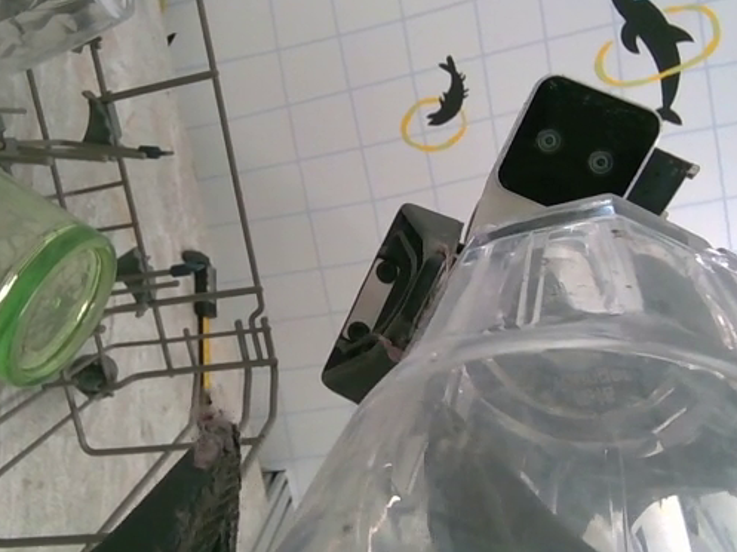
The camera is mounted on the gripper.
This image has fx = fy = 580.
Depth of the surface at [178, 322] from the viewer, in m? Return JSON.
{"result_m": 0.600}

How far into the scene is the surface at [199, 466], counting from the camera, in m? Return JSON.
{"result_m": 0.075}

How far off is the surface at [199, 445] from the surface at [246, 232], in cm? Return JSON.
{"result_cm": 32.5}

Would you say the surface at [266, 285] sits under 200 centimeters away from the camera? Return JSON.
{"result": true}

